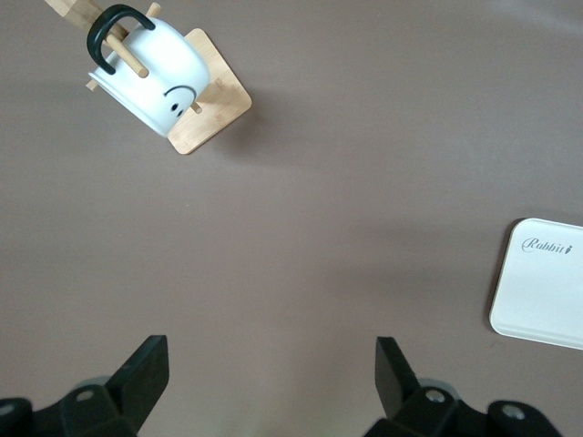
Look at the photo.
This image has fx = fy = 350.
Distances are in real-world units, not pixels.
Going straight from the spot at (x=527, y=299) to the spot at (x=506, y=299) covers 4 centimeters.
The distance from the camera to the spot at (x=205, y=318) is 67 centimeters.
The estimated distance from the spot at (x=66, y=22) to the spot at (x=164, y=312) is 54 centimeters.
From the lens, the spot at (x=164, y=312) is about 67 centimeters away.
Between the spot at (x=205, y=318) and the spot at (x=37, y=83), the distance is 52 centimeters.
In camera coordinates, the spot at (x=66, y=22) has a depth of 61 centimeters.
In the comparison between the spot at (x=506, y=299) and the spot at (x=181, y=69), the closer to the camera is the spot at (x=181, y=69).
